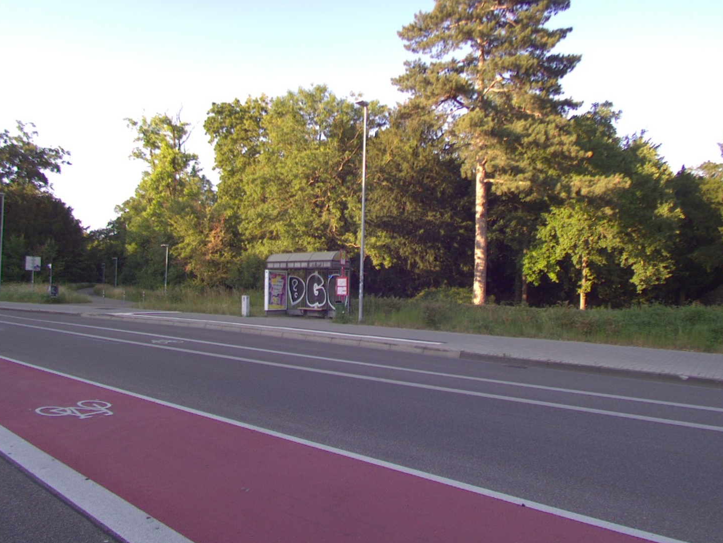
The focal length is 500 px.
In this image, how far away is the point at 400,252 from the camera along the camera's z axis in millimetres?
44993

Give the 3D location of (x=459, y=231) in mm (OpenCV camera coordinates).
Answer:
(8900, -3580, 46693)

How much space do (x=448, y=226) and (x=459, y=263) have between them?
13.5ft

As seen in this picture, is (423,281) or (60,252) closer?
(423,281)

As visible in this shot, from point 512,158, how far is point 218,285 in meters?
22.5

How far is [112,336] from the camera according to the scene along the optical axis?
14.3 m

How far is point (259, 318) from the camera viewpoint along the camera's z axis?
2309 cm

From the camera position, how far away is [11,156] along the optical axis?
56.4 metres

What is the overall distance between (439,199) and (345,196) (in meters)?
14.7

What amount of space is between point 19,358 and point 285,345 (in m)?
6.26

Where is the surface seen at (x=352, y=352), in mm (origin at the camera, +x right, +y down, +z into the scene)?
(-224, 1942, 12426)

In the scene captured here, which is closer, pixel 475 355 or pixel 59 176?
pixel 475 355

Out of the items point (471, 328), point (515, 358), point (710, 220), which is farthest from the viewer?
point (710, 220)

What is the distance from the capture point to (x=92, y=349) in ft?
37.0

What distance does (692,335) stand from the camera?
13.9 metres

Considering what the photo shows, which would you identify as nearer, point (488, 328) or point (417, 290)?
point (488, 328)

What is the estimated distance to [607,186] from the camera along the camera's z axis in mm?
31709

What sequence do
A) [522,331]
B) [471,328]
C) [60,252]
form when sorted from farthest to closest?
[60,252] → [471,328] → [522,331]

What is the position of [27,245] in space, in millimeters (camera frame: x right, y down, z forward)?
(-38494, -2859, 54656)

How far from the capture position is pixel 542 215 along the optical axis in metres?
47.8

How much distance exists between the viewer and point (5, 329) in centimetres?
1582

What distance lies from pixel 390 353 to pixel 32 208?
60262mm

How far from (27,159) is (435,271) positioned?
51.3 metres
